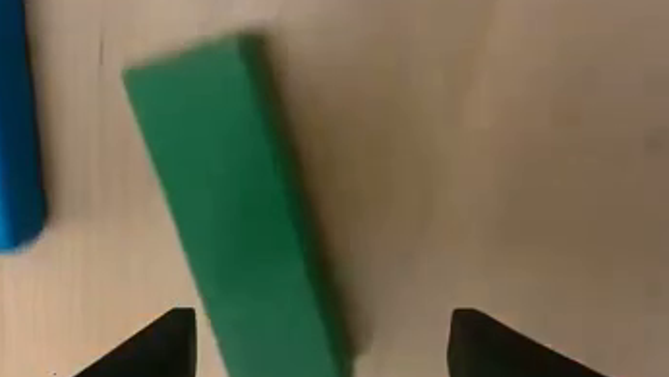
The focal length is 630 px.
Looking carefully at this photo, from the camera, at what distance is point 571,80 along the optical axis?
119 mm

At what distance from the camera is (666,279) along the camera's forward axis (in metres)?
0.128

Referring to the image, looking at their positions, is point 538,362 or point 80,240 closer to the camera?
point 538,362

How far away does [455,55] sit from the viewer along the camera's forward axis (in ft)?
0.390

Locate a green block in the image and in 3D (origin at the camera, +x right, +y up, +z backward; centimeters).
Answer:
(240, 219), at (-1.8, -0.6, -11.6)

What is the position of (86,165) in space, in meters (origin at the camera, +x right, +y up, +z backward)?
(-0.054, 0.005, -0.130)

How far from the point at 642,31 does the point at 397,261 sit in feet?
0.193

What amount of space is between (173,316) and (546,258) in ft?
0.243

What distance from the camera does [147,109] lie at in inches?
4.40

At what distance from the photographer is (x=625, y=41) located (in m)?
0.117

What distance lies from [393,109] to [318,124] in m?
0.015

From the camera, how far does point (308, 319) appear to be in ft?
0.396

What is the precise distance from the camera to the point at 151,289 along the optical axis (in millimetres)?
138

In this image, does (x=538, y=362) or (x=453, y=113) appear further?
(x=453, y=113)

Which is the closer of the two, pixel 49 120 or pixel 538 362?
pixel 538 362

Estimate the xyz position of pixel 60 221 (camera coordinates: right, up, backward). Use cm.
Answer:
(-6.2, -0.7, -13.4)

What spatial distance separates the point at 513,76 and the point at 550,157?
0.017m

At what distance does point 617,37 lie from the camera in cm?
11.6
